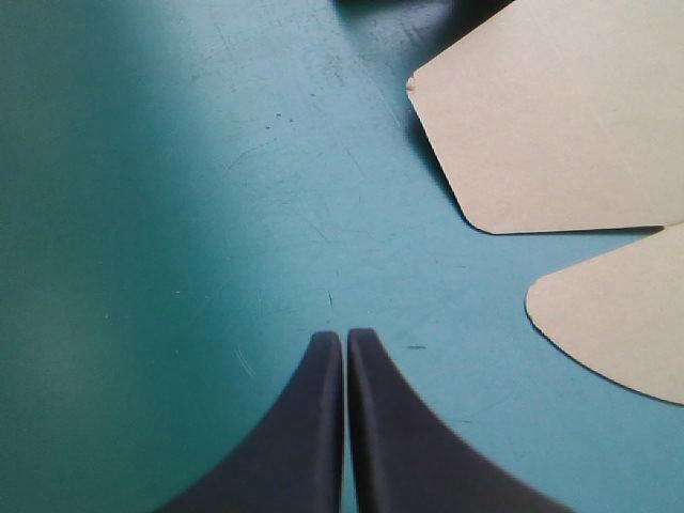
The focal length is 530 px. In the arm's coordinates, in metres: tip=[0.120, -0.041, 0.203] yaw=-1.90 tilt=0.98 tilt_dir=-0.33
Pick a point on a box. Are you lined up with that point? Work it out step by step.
Box: pixel (556, 119)
Where the gripper would land, going straight down: (343, 484)
Gap right in the image ≈ 0.124 m
Gap up in the image ≈ 0.176 m
Image right, in the arm's axes = (cos(yaw), sin(yaw)) = (cos(-1.90), sin(-1.90)) = (-0.323, -0.946)
Image up, in the arm's axes = (-sin(yaw), cos(yaw)) = (0.946, -0.323)
Move = gap right × image right + gap up × image up = 0.124 × (-0.323, -0.946) + 0.176 × (0.946, -0.323) = (0.126, -0.174) m
New position = tip + move = (0.120, -0.041) + (0.126, -0.174) = (0.246, -0.215) m
Length of the move = √(0.126² + (-0.174)²) = 0.215 m
Lined up (within 0.02 m)? 0.215 ≥ 0.02, so no
